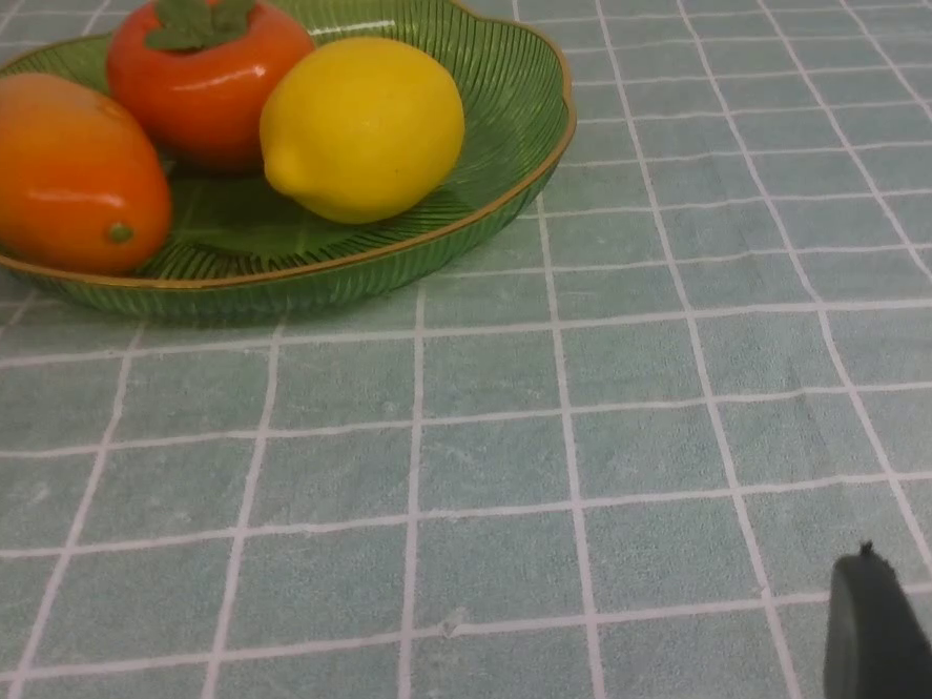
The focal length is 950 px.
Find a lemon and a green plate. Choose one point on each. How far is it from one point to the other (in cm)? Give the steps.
Lemon: at (361, 114), depth ≈ 35.8 cm
Green plate: at (235, 255), depth ≈ 37.7 cm
Gap in the image plane ≈ 7.4 cm
Depth gap = 37.7 - 35.8 = 1.9 cm
Distance = √(gap in the image plane² + depth gap²) = √(7.4² + 1.9²) = 7.6 cm
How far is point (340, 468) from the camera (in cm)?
29.3
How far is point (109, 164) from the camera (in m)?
0.332
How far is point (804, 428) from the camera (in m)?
0.305
